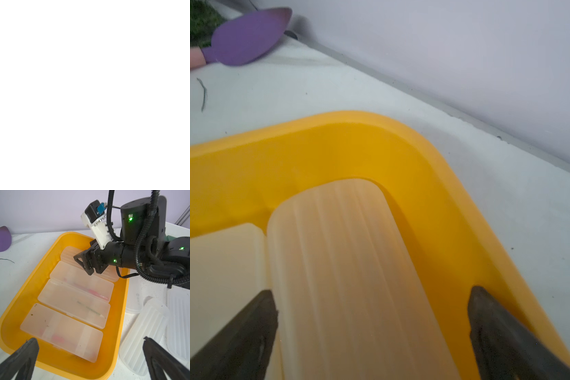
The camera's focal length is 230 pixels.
### Please say if the ribbed case located at 347,271 is on the left or right of the tool. Use a full sentence.
Aligning the TCP with the ribbed case located at 347,271 requires a shift to the left.

### How far away from the viewer does the ribbed case located at 347,271 sit in mm? A rough figure will do. Use a full sentence.
Judging by eye, the ribbed case located at 347,271 is 131 millimeters from the camera.

